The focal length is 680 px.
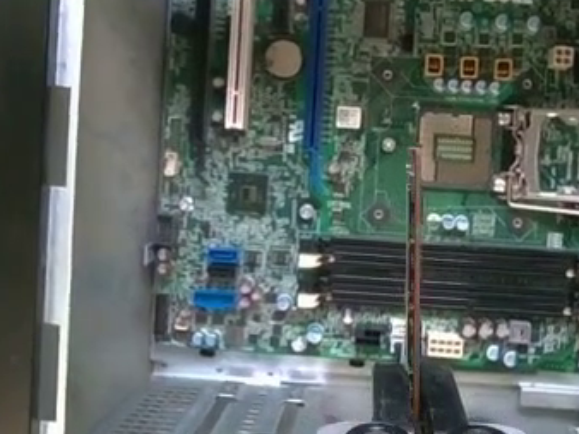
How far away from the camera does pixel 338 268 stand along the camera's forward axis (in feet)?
1.194

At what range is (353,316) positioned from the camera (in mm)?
366

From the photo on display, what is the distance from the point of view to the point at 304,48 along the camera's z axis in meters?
0.360

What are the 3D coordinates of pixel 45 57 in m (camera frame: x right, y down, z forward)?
(-0.076, -0.050, 0.218)

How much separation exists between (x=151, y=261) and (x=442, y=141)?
0.556ft

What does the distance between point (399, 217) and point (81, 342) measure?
0.168 m

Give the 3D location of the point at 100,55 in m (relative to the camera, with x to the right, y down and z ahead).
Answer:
(-0.081, -0.069, 0.297)

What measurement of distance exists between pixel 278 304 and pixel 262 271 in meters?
0.020

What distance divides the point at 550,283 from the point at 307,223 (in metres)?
0.134

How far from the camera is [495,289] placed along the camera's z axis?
1.162 ft

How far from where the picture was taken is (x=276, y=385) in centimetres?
39.0

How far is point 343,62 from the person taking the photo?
1.177 feet

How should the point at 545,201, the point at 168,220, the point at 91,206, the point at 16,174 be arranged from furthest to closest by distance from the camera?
the point at 168,220 → the point at 545,201 → the point at 91,206 → the point at 16,174

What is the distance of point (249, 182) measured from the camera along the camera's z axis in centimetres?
37.1

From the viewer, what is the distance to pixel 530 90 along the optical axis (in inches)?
13.64

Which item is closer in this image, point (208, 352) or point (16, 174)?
point (16, 174)

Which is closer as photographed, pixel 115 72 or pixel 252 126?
pixel 115 72

